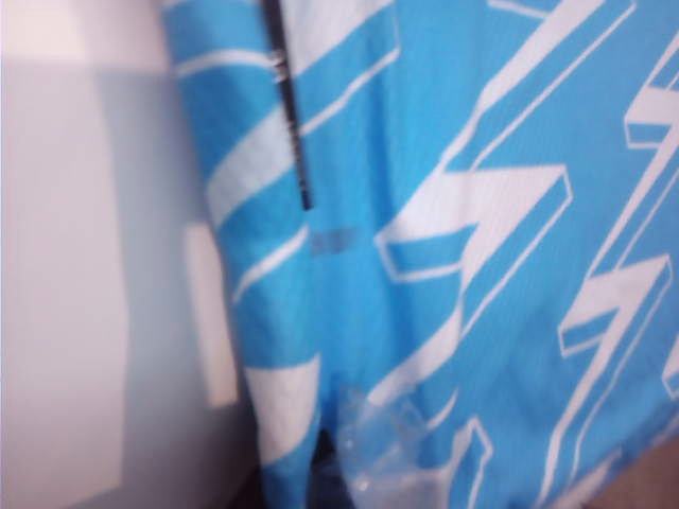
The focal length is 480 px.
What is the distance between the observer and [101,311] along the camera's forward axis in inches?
3.24

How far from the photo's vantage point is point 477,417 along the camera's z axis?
0.458ft

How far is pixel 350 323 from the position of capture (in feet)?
0.367

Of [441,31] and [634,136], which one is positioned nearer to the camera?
[441,31]

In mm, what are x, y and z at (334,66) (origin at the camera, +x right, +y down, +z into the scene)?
(-3, -41, 105)

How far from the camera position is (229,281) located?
0.094 metres

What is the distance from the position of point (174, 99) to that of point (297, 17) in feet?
0.104

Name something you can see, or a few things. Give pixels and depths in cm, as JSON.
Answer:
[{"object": "cloth", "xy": [277, 319], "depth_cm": 9.4}]

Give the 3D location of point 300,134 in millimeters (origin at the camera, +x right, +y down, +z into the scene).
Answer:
(-10, -26, 101)

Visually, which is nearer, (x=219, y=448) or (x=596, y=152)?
(x=219, y=448)

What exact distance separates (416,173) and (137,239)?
0.221 feet

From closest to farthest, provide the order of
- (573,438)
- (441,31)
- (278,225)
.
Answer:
(278,225) → (441,31) → (573,438)

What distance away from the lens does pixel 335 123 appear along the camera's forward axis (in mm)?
106

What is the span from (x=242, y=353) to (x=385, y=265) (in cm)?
4.2

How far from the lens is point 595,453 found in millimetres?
174

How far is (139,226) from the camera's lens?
85mm

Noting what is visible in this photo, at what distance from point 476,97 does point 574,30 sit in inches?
2.25

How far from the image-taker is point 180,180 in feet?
0.293
